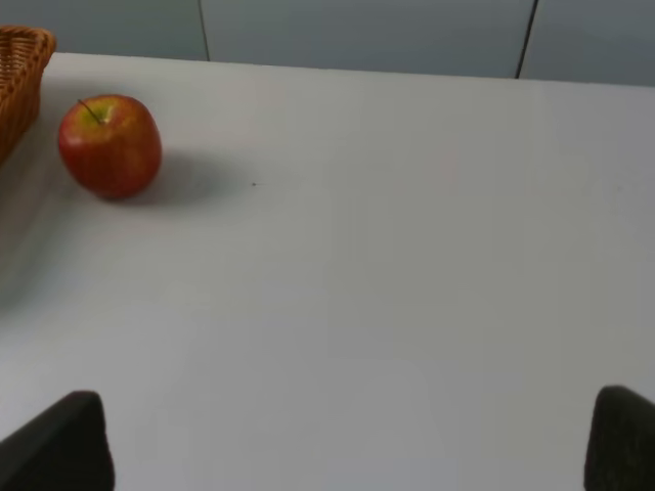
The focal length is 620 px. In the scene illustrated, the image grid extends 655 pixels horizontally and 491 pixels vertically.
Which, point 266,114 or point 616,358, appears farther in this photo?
point 266,114

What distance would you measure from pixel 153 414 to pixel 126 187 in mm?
199

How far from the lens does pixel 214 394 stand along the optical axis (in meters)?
0.409

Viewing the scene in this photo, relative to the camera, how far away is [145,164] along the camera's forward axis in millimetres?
511

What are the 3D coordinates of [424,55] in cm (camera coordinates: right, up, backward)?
(11.3, 22.8, -74.8)

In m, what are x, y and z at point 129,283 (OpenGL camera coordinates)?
(-0.150, -0.028, -0.469)

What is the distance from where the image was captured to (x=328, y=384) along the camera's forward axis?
41.3 cm

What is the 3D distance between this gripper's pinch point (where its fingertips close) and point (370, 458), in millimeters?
280

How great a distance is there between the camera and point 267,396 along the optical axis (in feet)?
1.337

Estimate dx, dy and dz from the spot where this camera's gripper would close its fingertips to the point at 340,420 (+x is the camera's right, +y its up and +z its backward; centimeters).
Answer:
(0.4, -8.1, -27.6)

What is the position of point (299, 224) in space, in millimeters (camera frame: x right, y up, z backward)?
(-25, 18, -508)

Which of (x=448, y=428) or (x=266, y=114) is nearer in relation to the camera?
(x=448, y=428)

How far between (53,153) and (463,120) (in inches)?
14.87

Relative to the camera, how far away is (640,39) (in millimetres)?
697

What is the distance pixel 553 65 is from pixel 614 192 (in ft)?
0.857

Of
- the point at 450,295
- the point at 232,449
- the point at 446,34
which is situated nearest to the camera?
the point at 232,449

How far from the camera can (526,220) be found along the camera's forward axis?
510 mm

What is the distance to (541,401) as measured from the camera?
40.6 centimetres

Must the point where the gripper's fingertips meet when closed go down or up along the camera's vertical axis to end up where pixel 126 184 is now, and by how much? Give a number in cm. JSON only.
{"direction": "up", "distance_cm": 8.0}

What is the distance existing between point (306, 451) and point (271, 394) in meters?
0.045

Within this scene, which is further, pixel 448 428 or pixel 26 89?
pixel 26 89

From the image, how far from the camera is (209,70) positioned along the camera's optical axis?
0.650 m

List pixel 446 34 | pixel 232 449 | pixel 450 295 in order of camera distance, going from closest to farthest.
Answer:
1. pixel 232 449
2. pixel 450 295
3. pixel 446 34

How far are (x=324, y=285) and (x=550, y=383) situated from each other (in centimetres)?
16.9

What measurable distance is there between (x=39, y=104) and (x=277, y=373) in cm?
37.0

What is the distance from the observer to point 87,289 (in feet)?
1.528

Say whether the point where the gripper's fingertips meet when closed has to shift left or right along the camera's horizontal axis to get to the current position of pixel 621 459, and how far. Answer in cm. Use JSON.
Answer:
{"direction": "right", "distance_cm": 4.6}
